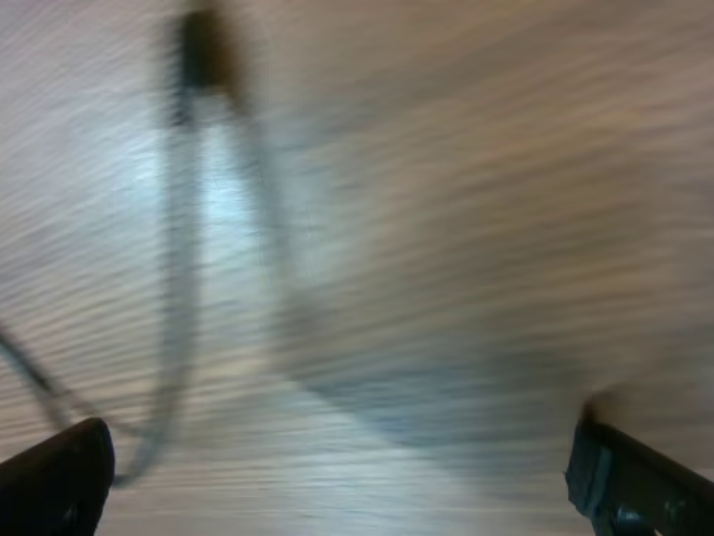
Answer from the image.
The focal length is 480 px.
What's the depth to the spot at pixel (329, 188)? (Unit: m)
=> 0.101
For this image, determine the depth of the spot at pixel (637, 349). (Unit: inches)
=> 3.5
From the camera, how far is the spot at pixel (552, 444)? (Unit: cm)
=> 10.0
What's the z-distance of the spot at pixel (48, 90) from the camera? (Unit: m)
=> 0.119
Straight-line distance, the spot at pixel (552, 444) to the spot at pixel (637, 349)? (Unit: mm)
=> 27
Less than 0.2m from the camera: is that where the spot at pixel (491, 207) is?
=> yes
